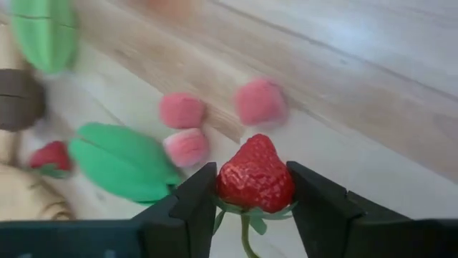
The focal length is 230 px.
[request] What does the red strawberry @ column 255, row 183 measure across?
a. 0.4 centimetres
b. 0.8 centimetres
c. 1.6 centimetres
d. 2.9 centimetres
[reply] d. 2.9 centimetres
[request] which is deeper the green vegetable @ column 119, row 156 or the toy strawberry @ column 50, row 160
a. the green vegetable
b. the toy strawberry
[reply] b. the toy strawberry
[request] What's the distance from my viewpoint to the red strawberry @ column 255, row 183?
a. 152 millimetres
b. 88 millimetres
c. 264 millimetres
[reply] b. 88 millimetres
